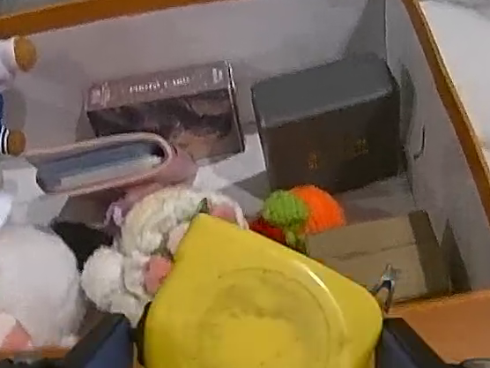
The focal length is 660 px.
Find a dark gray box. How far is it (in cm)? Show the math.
Position in the image: (329, 123)
Edges: (261, 141), (399, 113)
Span in the image = sqrt((399 - 261)^2 + (141 - 113)^2) = 141 px
Actual span: about 7.8 cm
Distance from the camera = focal length * actual span / span in the image = 660 * 7.8 / 141 = 36.5 cm
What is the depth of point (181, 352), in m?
0.12
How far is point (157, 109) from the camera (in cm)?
39.5
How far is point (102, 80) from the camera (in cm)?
40.3
